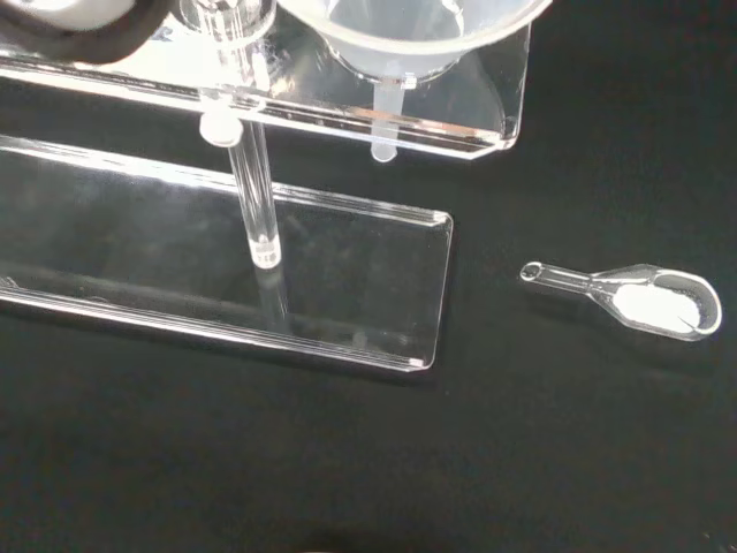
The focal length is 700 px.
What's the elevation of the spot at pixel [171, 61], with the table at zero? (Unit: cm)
18.0 cm.

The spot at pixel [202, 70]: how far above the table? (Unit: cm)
18.0 cm.

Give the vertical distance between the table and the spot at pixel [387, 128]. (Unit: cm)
17.9 cm.

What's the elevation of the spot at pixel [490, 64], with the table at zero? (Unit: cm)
18.6 cm.

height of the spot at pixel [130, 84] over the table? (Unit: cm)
17.8 cm.

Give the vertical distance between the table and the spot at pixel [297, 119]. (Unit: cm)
17.8 cm.

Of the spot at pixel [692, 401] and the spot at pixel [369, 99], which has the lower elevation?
The spot at pixel [692, 401].

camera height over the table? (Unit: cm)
35.2 cm.

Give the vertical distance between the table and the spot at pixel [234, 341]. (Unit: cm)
0.0 cm.

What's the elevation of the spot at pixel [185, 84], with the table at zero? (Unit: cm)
18.0 cm.

